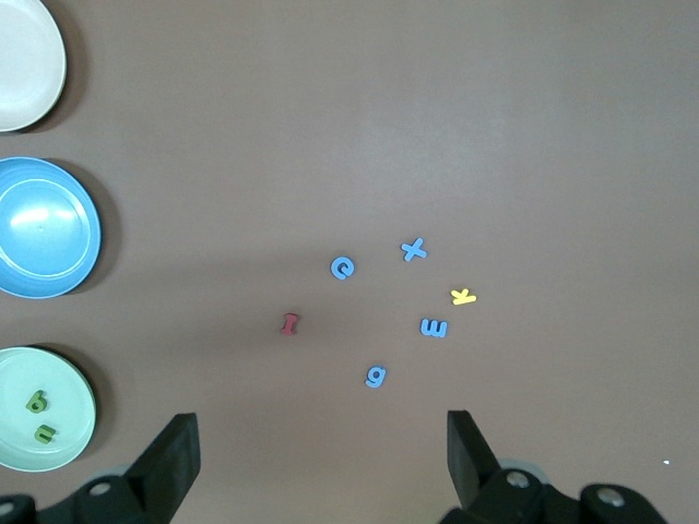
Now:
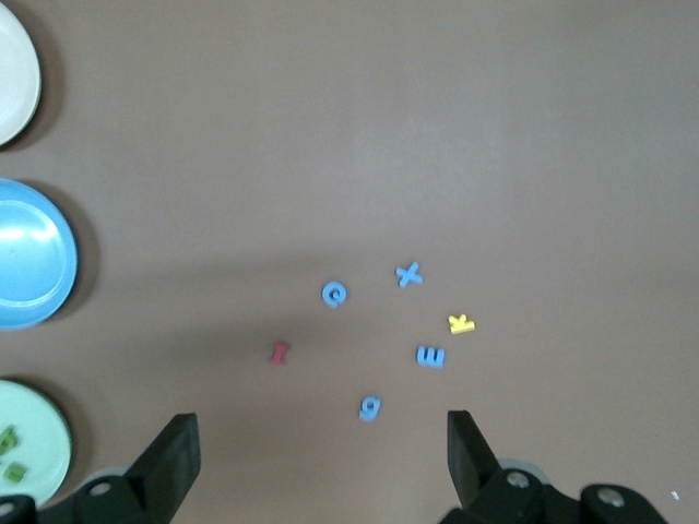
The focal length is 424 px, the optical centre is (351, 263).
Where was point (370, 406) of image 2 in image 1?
[376, 376]
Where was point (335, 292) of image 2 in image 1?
[344, 266]
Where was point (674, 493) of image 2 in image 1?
[666, 462]
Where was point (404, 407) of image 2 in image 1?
[408, 377]
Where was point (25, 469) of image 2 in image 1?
[54, 432]
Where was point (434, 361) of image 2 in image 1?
[437, 333]
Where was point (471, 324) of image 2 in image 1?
[472, 298]
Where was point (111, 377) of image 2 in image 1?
[132, 345]
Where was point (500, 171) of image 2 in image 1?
[502, 151]
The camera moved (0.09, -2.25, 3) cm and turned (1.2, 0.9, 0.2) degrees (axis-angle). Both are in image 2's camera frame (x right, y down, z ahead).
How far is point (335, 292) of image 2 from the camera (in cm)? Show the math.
Match in image 1: (344, 266)
Lens distortion: small
Without the rotation = (344, 266) rotated by (-1.2, -0.9, -0.2) degrees = (337, 275)
Shift in y = 275 − 292 = -17 px
Pixels from centre = 275 − 263 = 12 px
Depth = (focal length × move down − pixels from centre × move ahead) / shift = (424 × (-2.25) − 12 × 3) / (-17) = (-954 − 36) / (-17) = -990 / (-17) = 58.2 cm
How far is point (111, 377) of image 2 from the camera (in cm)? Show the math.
Match in image 1: (132, 345)
Lens distortion: small
Without the rotation = (132, 345) rotated by (-1.2, -0.9, -0.2) degrees = (123, 356)
Shift in y = 356 − 377 = -21 px
Pixels from centre = 356 − 263 = 93 px
Depth = (focal length × move down − pixels from centre × move ahead) / shift = (424 × (-2.25) − 93 × 3) / (-21) = (-954 − 279) / (-21) = -1233 / (-21) = 58.7 cm
